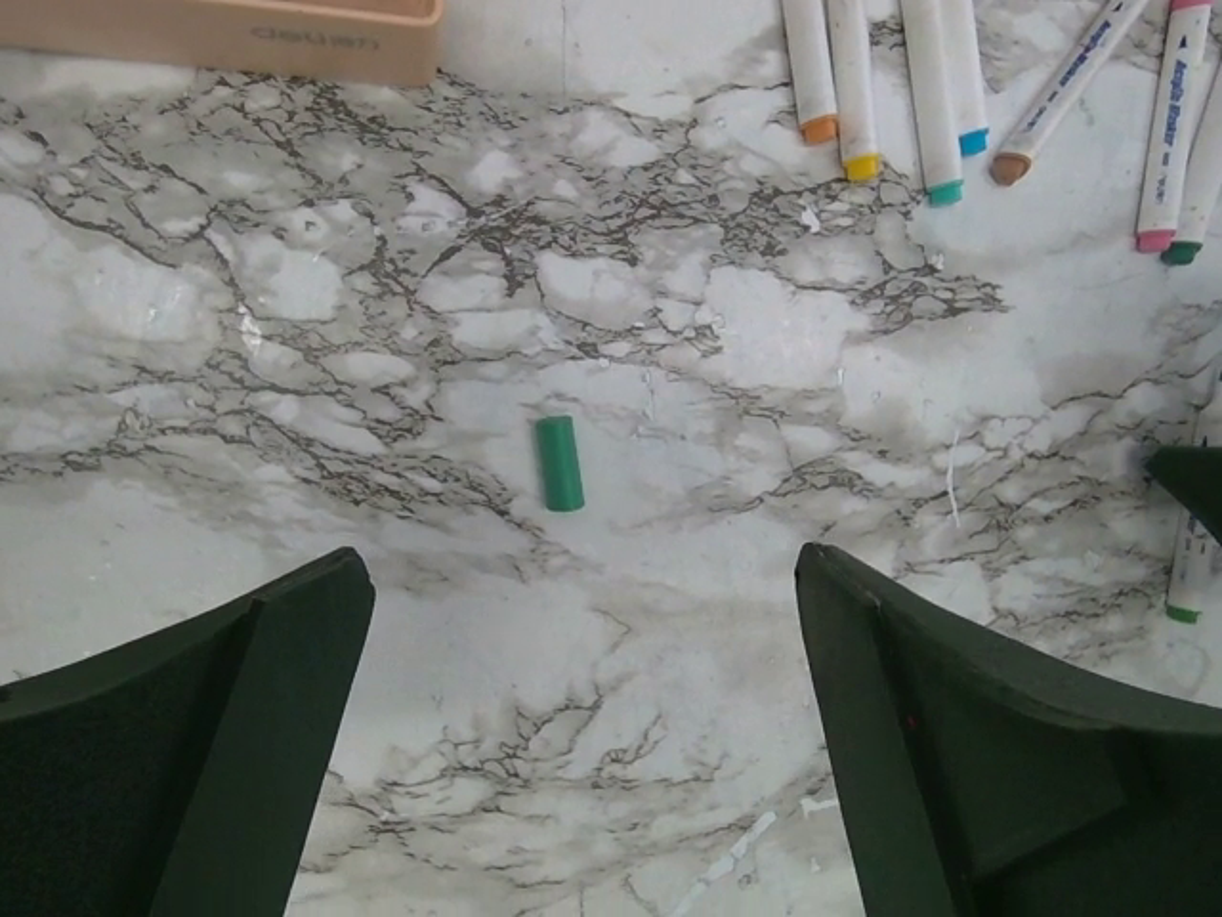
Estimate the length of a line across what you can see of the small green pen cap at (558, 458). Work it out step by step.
Physical size ≈ 3.1 cm
Opposite edges: (553, 416), (566, 511)
Apparent size = √((566 − 553)² + (511 − 416)²) = 96 px
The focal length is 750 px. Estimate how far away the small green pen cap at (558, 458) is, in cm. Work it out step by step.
Distance from the camera = focal length × physical size ÷ apparent size = 750 × 3.1 ÷ 96 = 24.2 cm
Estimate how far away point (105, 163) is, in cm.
20.7
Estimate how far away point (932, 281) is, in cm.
28.1
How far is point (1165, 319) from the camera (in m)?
0.313
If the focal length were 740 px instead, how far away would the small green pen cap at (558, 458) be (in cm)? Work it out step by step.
Distance from the camera = focal length × physical size ÷ apparent size = 740 × 3.1 ÷ 96 = 23.9 cm
